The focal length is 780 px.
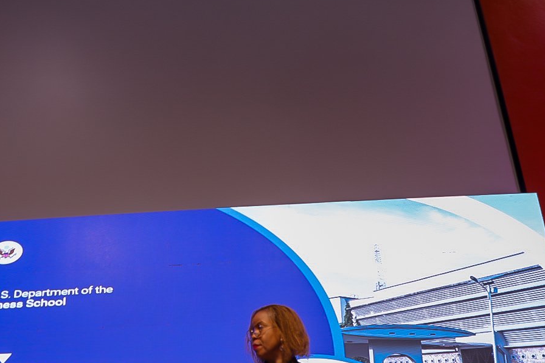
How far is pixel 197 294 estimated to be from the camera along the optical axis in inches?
139

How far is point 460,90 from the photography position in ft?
14.5

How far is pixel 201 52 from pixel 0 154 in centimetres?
129

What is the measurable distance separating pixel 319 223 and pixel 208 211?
528mm

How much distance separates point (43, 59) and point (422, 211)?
238 centimetres

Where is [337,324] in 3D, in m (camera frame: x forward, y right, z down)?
(3.44, 0.28, 0.63)

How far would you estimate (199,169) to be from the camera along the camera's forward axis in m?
4.18

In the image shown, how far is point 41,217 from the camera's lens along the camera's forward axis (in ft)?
13.3

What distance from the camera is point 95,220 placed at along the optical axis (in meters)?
3.79

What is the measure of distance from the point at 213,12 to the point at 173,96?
625 millimetres

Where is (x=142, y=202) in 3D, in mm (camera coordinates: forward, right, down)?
(4077, -687, 111)

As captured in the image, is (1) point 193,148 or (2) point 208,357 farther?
(1) point 193,148

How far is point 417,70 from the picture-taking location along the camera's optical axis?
4479mm

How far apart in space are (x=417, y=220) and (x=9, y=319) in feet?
6.42

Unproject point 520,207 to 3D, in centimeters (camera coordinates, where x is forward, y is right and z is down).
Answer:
(375, 113, 13)

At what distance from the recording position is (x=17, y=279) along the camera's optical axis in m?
3.62

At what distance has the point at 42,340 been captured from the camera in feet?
11.4

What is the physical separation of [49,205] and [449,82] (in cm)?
226

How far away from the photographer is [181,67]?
14.9 feet

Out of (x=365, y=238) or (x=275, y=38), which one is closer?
(x=365, y=238)

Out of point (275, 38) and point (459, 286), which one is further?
point (275, 38)
